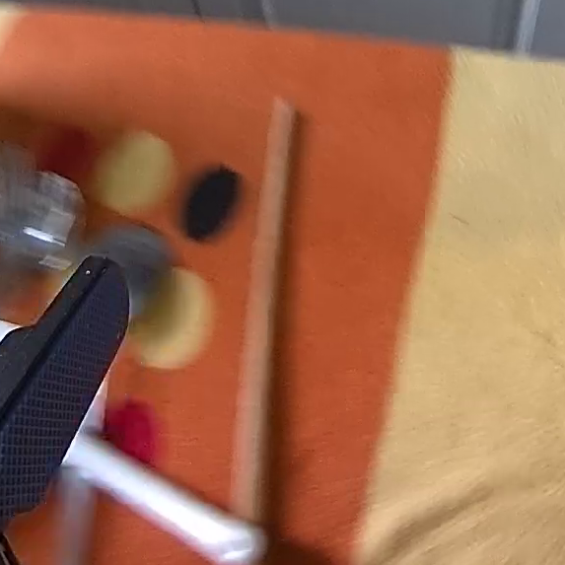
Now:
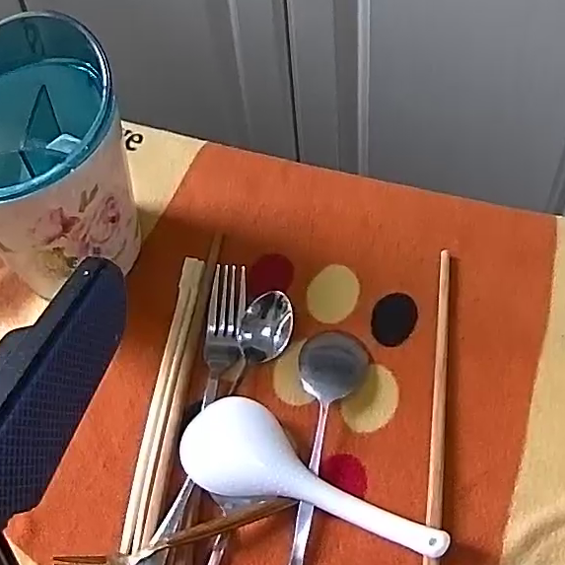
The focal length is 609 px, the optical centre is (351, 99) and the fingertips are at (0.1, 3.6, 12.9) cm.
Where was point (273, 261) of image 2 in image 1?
[70, 140]
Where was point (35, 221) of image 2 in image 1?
out of view
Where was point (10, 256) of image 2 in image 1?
out of view
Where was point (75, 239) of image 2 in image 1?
out of view
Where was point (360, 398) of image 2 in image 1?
[158, 319]
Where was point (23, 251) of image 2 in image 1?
out of view
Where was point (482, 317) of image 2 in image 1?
[333, 192]
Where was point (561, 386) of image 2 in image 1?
[454, 294]
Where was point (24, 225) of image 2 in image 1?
out of view
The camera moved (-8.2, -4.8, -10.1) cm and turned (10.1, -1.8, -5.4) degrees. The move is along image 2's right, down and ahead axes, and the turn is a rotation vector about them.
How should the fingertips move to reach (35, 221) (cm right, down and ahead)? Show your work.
Same point in image 1: out of view, so can't triangulate
Depth ~ 27.9 cm
Right of the camera ~ -16.2 cm
Down from the camera ~ 6.3 cm
Offset = (right, down, depth) - fingertips = (-16.2, 6.3, 27.9) - (0.1, 3.6, 12.9) = (-16.3, 2.7, 15.0) cm
Would closing now pinch that exact spot? no
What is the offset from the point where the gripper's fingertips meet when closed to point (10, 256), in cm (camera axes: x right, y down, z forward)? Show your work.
Same point in image 1: out of view, so can't triangulate
Depth ~ 30.1 cm
Right of the camera ~ -19.5 cm
Down from the camera ~ 9.0 cm
Offset = (right, down, depth) - fingertips = (-19.5, 9.0, 30.1) - (0.1, 3.6, 12.9) = (-19.6, 5.4, 17.2) cm
Would closing now pinch that exact spot? no
